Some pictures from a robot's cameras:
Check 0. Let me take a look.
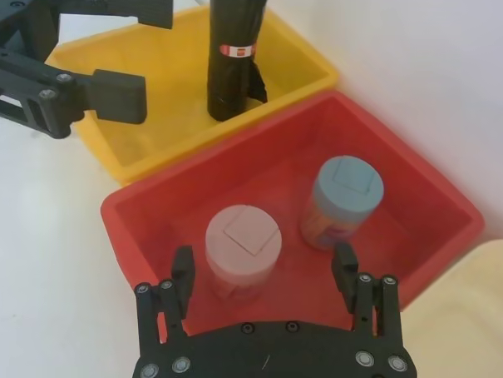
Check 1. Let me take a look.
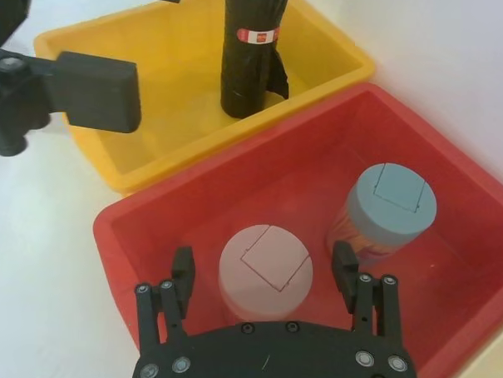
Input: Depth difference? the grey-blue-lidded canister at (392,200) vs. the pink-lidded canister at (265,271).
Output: 0.027 metres
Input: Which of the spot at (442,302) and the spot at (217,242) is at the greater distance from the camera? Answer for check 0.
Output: the spot at (442,302)
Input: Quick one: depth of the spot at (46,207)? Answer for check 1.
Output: 0.264 metres
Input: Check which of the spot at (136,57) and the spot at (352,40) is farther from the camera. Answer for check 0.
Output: the spot at (136,57)
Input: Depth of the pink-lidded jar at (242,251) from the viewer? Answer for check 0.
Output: 0.204 metres
